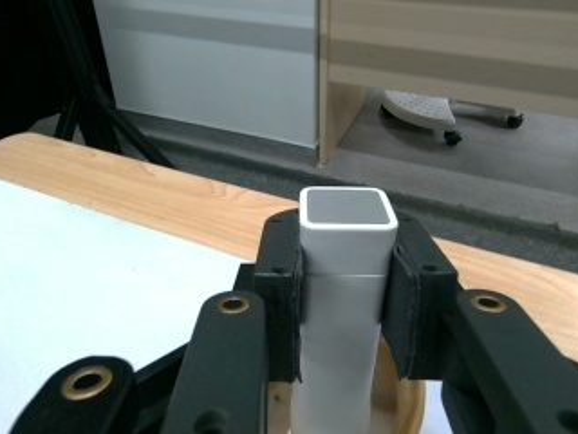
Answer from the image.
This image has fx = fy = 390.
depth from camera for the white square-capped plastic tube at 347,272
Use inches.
3.4 in
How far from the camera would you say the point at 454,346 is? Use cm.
7.0 cm
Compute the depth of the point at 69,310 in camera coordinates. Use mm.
251 mm
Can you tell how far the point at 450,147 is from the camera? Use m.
1.580 m
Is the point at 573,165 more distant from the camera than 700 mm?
Yes
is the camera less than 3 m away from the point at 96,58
Yes
